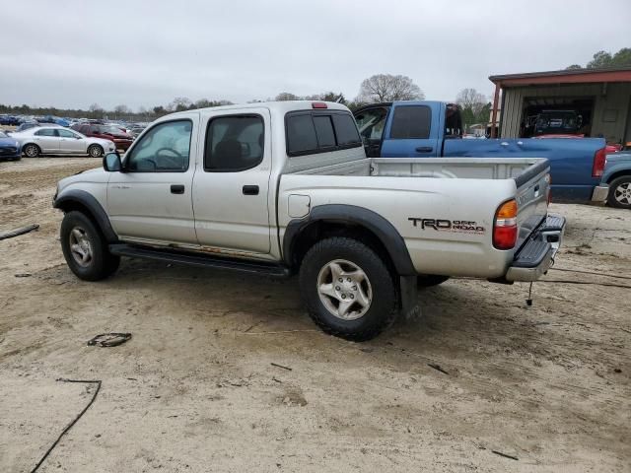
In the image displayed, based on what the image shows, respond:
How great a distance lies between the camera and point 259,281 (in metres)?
5.48

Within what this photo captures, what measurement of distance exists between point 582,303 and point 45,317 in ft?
16.5

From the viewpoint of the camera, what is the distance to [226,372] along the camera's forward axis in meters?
3.51

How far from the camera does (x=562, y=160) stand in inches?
274

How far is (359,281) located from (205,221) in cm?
158

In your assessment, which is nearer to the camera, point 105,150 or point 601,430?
point 601,430

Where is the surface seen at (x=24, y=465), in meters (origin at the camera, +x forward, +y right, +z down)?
(2.61, -1.54, 1.21)

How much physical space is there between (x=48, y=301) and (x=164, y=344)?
71.3 inches

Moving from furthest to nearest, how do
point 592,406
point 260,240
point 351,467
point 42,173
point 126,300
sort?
point 42,173
point 126,300
point 260,240
point 592,406
point 351,467

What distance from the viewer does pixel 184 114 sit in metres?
4.66

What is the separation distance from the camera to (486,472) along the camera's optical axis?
8.11ft

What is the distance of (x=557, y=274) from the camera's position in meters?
5.52

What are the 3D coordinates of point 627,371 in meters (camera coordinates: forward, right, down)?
(3.44, 2.18, 0.94)

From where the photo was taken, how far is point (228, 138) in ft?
14.4

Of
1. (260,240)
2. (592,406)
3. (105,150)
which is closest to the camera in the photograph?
(592,406)

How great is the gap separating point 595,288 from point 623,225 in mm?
3662

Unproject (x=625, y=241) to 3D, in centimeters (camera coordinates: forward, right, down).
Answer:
(693, 437, 8)

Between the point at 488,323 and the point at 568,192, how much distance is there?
12.1 ft

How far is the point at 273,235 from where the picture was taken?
4078 mm

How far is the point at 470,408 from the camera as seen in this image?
3.03 meters

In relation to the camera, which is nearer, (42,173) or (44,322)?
(44,322)

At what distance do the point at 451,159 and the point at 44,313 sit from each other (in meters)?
4.26
